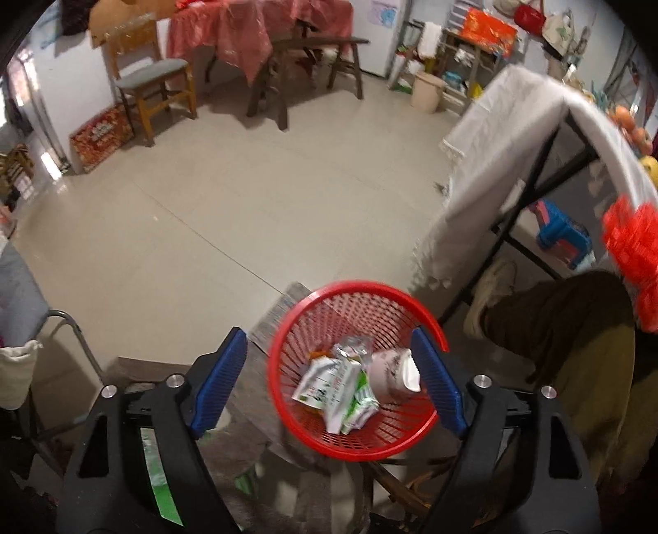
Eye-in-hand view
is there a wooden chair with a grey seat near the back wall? Yes, a wooden chair with a grey seat is at the upper left.
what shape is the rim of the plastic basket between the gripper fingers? Its rim is round.
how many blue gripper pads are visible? There are two blue gripper pads.
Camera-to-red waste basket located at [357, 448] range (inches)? 8.8 inches
